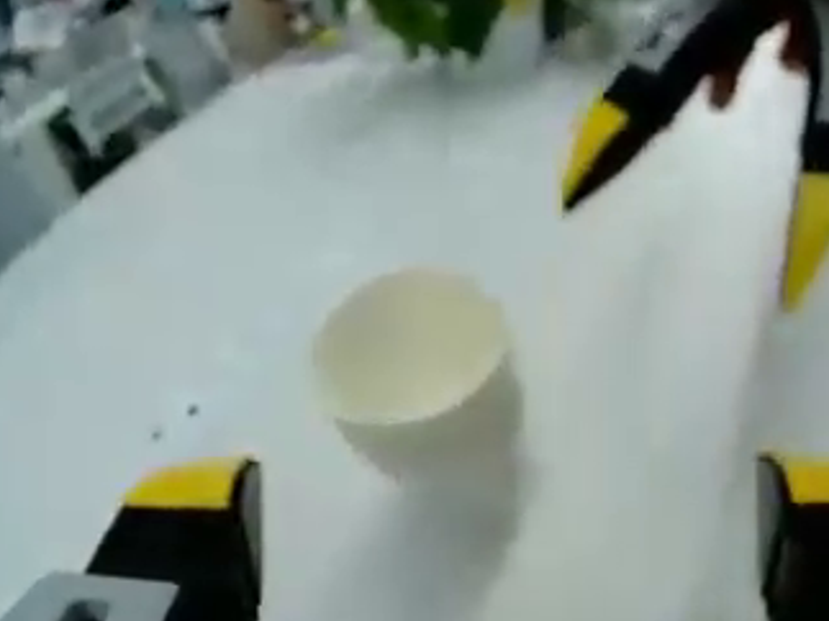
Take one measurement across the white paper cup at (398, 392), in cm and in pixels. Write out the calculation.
Physical size ~ 6.9 cm
Edges: (319, 392), (519, 392)
Size in pixels = 519 - 319 = 200 px
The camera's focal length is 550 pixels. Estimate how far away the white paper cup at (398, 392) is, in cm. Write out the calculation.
Depth = focal length * physical size / size in pixels = 550 * 6.9 / 200 = 19.0 cm
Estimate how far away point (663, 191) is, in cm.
43.7
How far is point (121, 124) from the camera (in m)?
2.144
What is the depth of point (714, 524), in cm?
21.2
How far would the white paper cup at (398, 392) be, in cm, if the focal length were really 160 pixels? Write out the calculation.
Depth = focal length * physical size / size in pixels = 160 * 6.9 / 200 = 5.5 cm
